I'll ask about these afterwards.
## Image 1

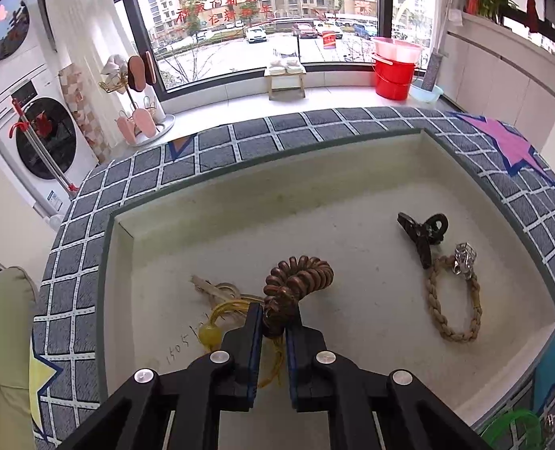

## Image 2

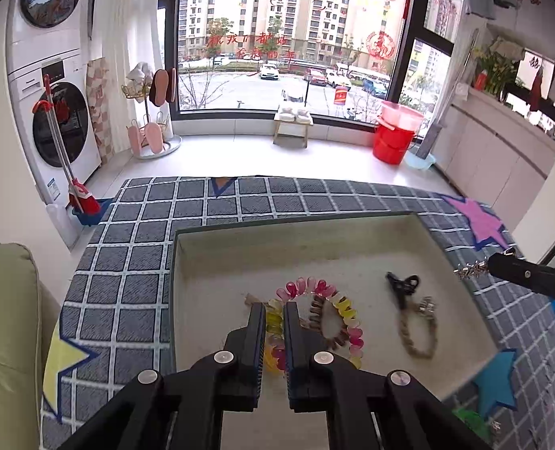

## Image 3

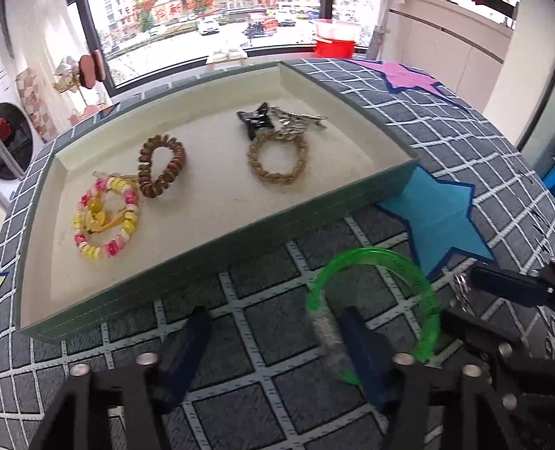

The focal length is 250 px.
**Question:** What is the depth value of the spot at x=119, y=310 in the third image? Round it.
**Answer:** 4 inches

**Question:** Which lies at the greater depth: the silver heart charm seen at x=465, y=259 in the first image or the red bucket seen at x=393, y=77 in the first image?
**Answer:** the red bucket

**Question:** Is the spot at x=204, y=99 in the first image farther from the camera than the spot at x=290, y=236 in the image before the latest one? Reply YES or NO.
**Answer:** YES

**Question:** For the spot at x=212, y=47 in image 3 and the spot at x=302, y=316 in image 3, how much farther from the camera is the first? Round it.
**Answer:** 53 inches

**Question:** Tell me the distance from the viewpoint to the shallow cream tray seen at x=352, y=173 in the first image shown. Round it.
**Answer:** 8 inches

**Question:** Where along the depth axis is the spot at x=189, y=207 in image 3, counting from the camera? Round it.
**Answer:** 6 inches

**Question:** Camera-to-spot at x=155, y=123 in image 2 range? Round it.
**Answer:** 54 inches

